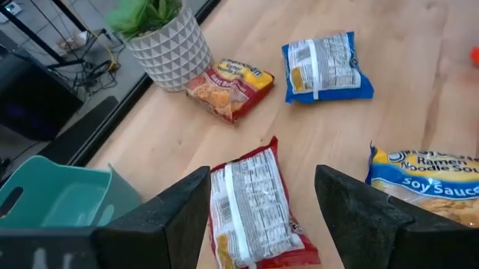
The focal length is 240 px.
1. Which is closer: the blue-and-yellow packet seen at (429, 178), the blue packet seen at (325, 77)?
The blue-and-yellow packet.
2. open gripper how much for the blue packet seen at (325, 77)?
Approx. 10.1 cm.
